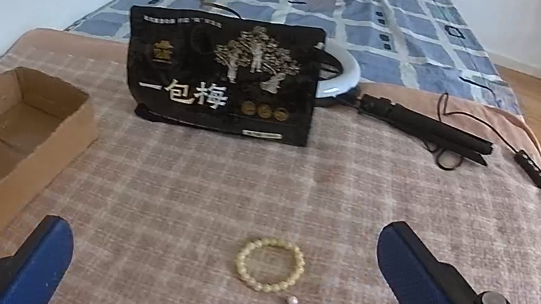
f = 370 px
Operator: If the open cardboard box at (72, 136) gets towed away from the middle of the image, which side goes last, right or left?
Robot: right
Operator: Which side of the image has the open cardboard box at (72, 136) in it, left or right?
Robot: left
